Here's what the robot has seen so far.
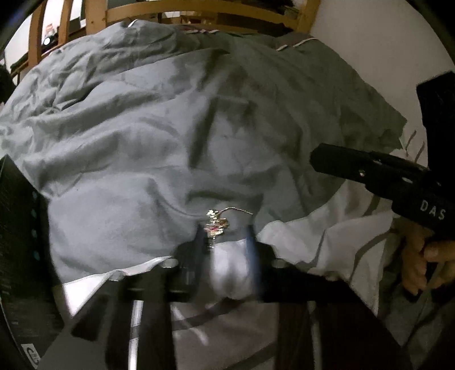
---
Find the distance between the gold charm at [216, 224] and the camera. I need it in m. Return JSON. {"estimate_m": 0.126}
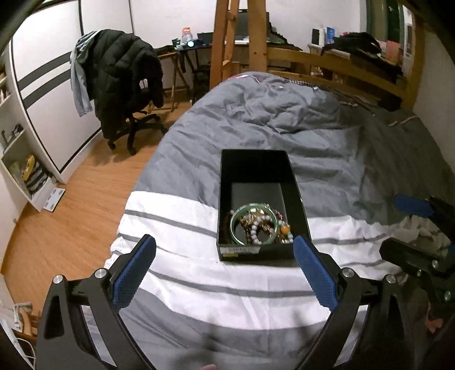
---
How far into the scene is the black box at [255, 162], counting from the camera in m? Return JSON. {"estimate_m": 0.313}
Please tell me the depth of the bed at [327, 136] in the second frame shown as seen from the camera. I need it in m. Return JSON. {"estimate_m": 0.383}
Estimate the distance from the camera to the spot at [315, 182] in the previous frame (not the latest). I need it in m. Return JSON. {"estimate_m": 0.157}
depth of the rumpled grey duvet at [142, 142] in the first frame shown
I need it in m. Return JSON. {"estimate_m": 0.120}
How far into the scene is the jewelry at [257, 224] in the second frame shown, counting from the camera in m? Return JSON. {"estimate_m": 0.264}
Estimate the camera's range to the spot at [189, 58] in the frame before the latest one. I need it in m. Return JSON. {"estimate_m": 0.215}
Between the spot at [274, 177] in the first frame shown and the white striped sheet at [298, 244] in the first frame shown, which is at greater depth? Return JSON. {"estimate": "spot at [274, 177] in the first frame shown"}
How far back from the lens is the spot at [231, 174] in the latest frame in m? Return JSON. {"estimate_m": 0.327}
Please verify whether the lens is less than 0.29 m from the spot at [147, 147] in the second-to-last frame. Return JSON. {"estimate": true}
